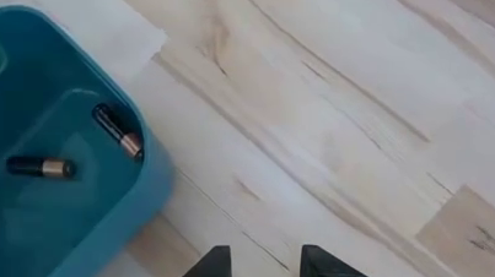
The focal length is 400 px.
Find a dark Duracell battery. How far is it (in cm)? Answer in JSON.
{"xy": [36, 167], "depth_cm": 28.5}
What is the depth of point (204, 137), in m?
0.273
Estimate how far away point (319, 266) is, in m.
0.089
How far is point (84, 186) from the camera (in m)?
0.283
